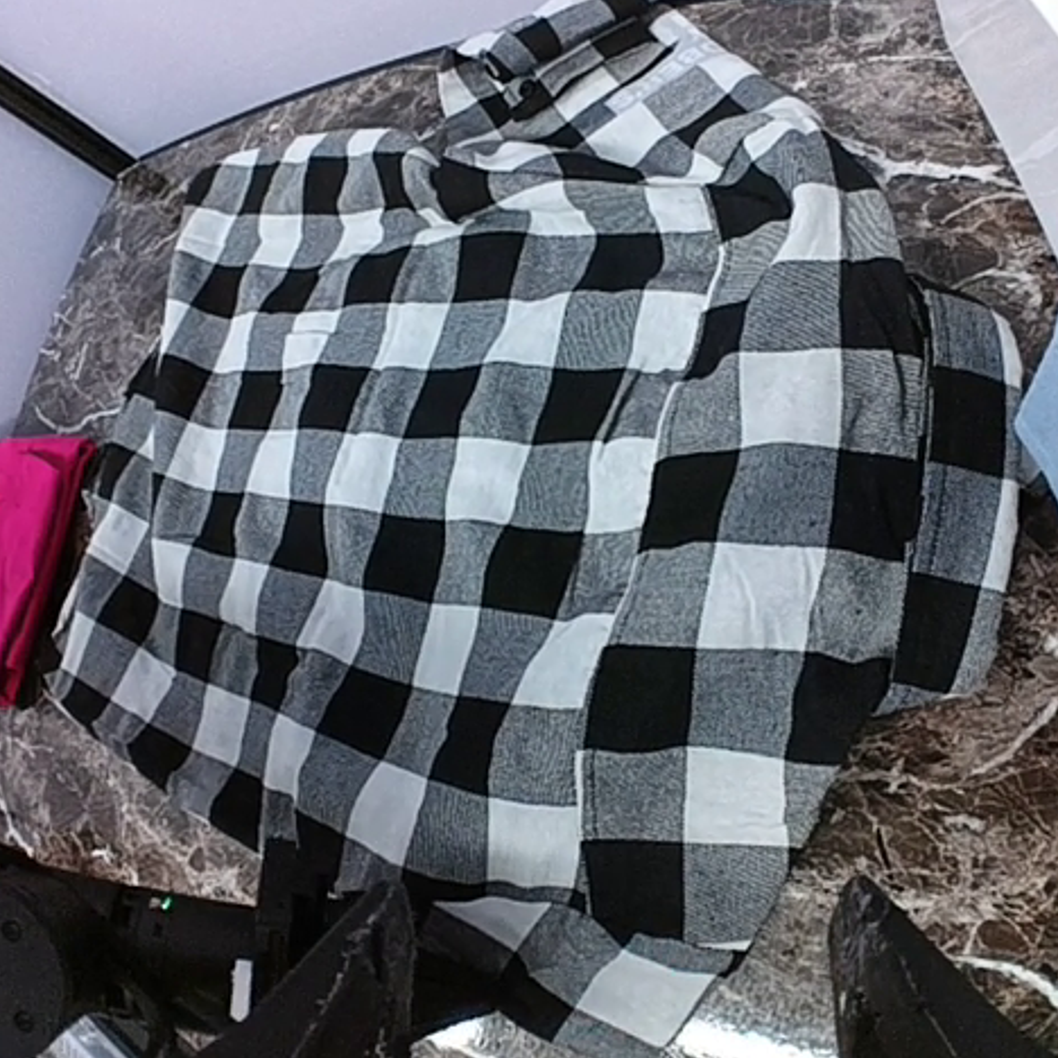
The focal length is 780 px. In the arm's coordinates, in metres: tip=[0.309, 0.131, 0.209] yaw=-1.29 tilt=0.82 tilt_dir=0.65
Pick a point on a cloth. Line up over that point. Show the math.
Cloth: at (561, 469)
Going straight down, the gripper lands at: (815, 815)
Error right in the picture ≈ -0.105 m
Error up in the picture ≈ 0.149 m
Picture right, in the arm's axes = (cos(yaw), sin(yaw)) = (cos(-1.29), sin(-1.29)) = (0.277, -0.961)
Picture up, in the arm's axes = (-sin(yaw), cos(yaw)) = (0.961, 0.277)
Move = error right × picture right + error up × picture up = -0.105 × (0.277, -0.961) + 0.149 × (0.961, 0.277) = (0.114, 0.142) m
Goal = tip + move = (0.309, 0.131) + (0.114, 0.142) = (0.423, 0.273) m
Length of the move = √(0.114² + 0.142²) = 0.182 m
Lined up before moving (within 0.02 m)? 0.182 ≥ 0.02, so no
